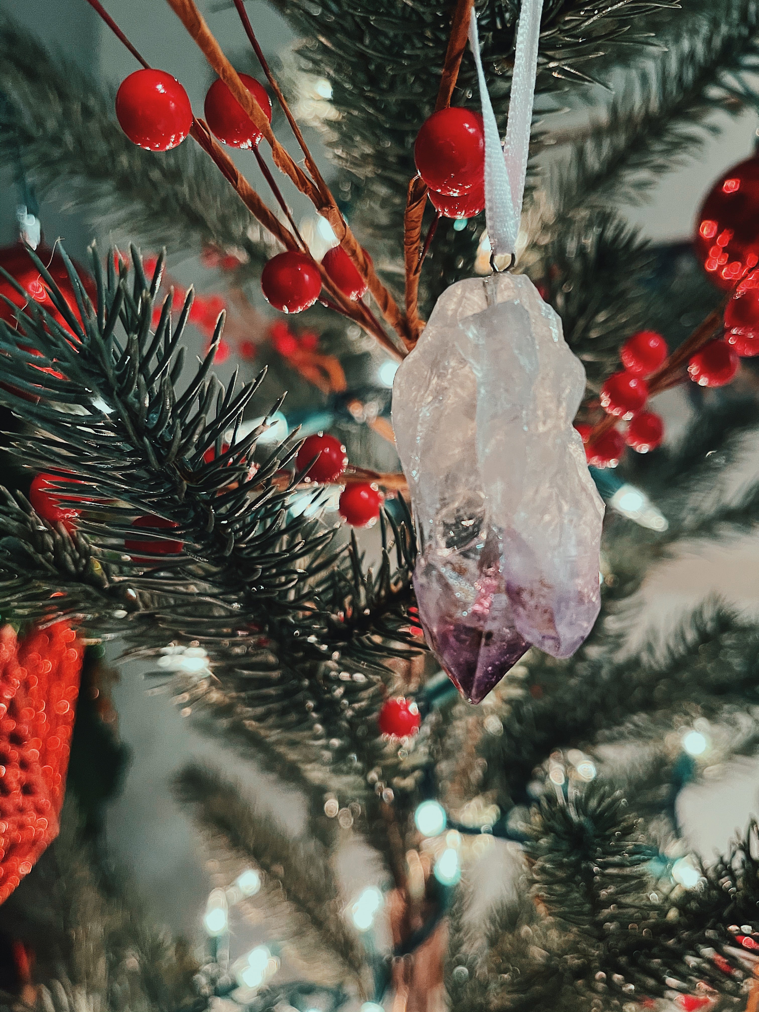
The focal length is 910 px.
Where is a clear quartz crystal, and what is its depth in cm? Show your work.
Position in the image: (496, 483)
Opposite edges: (484, 279), (499, 680)
Size in the image = sqrt((499 - 484)**2 + (680 - 279)**2) = 401 px
Real size ~ 6.0 cm
Distance = focal length * real size / size in the image = 910 * 6.0 / 401 = 13.6 cm
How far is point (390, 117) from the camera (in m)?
0.193
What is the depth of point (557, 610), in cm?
13.0
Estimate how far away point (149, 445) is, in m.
0.141
